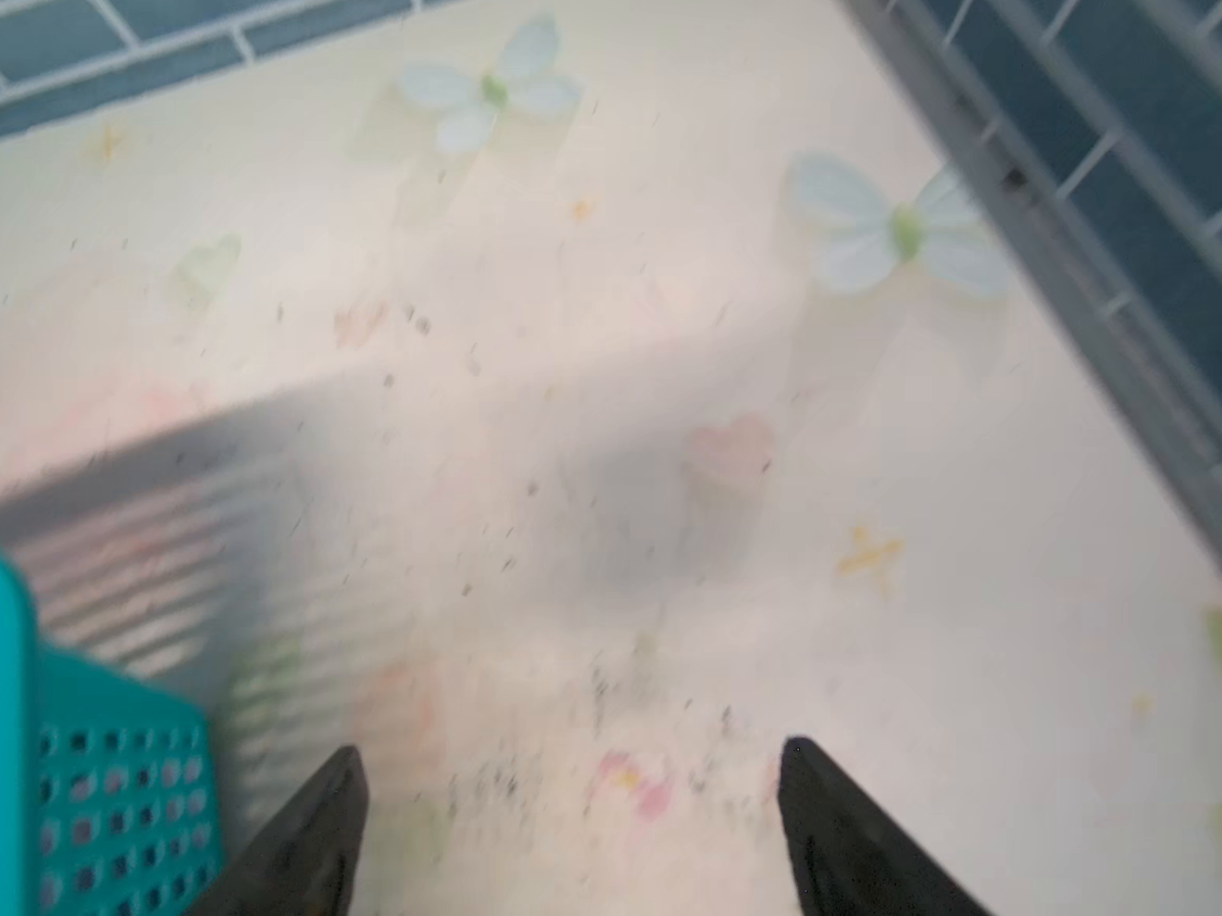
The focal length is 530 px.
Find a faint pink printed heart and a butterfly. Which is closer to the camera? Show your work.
Faint pink printed heart: pixel (729, 453), depth: about 23.8 cm
Butterfly: pixel (520, 87), depth: about 33.3 cm
Compare the depths: 23.8 < 33.3
Closer: faint pink printed heart
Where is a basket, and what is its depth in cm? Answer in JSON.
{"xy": [23, 705], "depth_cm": 12.3}
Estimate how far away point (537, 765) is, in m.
0.204
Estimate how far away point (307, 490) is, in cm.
25.2
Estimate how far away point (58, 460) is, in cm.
27.4
